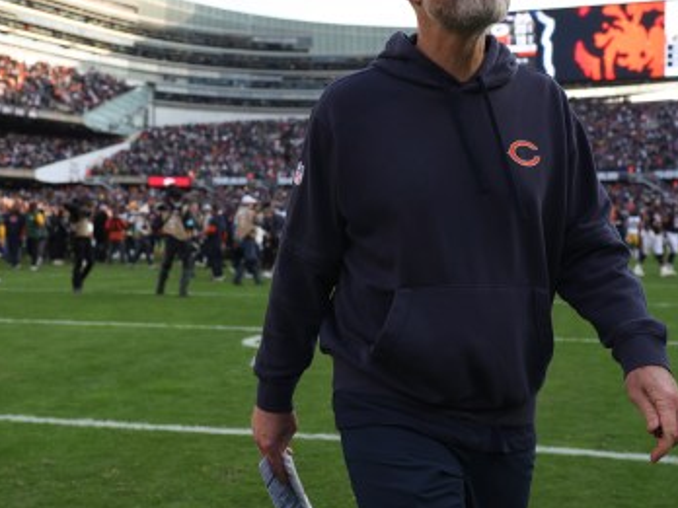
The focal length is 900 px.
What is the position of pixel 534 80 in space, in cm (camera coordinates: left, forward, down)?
(-53, 241, -47)

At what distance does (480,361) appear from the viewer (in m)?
2.07

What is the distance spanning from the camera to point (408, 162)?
2141mm

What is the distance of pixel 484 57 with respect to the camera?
231 centimetres

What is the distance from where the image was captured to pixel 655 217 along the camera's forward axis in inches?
919

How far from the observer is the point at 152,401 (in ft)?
22.4

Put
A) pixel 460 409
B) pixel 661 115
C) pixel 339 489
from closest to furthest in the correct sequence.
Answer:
pixel 460 409
pixel 339 489
pixel 661 115

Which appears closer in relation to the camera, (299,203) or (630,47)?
(299,203)

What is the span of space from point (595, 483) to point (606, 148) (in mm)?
60296

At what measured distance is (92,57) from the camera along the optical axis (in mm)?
76027

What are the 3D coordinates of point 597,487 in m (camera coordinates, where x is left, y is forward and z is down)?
(-1.35, 4.77, 1.22)

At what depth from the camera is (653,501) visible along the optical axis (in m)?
4.55

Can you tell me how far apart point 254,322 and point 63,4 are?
225ft

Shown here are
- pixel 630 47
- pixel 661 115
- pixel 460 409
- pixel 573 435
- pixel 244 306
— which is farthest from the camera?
pixel 661 115

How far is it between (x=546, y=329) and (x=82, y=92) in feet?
239

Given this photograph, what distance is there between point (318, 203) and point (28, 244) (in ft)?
79.6

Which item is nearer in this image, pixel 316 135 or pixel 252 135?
pixel 316 135

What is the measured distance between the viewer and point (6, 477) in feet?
16.2

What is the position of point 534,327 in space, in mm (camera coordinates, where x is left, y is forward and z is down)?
(-474, 2194, 179)

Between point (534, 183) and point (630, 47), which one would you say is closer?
point (534, 183)

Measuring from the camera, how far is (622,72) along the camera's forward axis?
162 feet

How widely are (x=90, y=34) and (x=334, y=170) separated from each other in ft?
260

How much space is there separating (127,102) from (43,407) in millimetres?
71818
